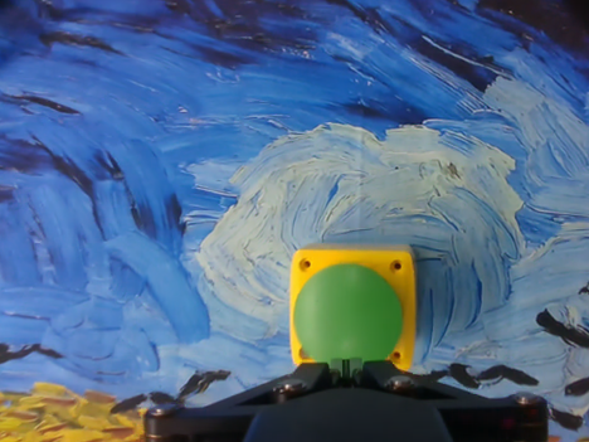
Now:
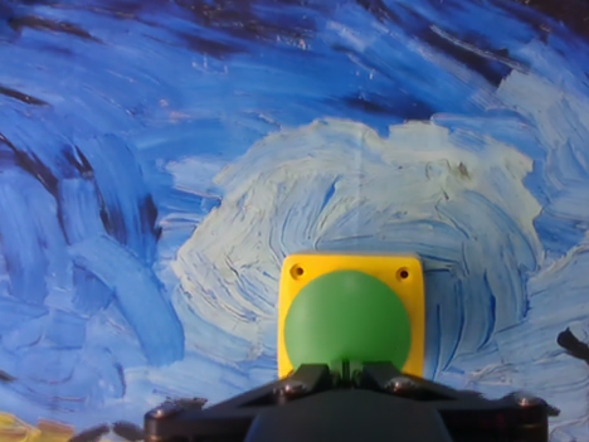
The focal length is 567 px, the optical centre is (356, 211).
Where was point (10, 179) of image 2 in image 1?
[50, 181]
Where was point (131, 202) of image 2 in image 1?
[158, 200]
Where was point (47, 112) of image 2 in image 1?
[78, 120]
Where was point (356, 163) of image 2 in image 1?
[357, 163]
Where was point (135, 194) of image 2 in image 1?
[161, 193]
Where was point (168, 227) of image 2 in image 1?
[191, 222]
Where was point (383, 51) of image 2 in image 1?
[379, 60]
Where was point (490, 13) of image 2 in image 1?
[477, 23]
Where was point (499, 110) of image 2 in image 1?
[485, 113]
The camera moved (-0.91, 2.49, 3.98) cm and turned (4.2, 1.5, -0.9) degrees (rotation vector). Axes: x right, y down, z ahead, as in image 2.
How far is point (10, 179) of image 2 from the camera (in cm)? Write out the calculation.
In image 1: (50, 181)
Lens distortion: small
Without the rotation = (50, 181) rotated by (-4.2, -1.5, 0.9) degrees = (31, 217)
Parallax in y = 217 − 179 = 38 px
Pixels from centre = 217 − 211 = 6 px
Depth = (focal length × move down − pixels from centre × move ahead) / parallax = (567 × 2.49 − 6 × 3.98) / 38 = (1411.83 − 23.88) / 38 = 1387.95 / 38 = 36.5 cm
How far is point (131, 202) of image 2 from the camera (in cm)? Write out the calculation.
In image 1: (158, 200)
Lens distortion: small
Without the rotation = (158, 200) rotated by (-4.2, -1.5, 0.9) degrees = (141, 238)
Parallax in y = 238 − 202 = 36 px
Pixels from centre = 238 − 211 = 27 px
Depth = (focal length × move down − pixels from centre × move ahead) / parallax = (567 × 2.49 − 27 × 3.98) / 36 = (1411.83 − 107.46) / 36 = 1304.37 / 36 = 36.2 cm
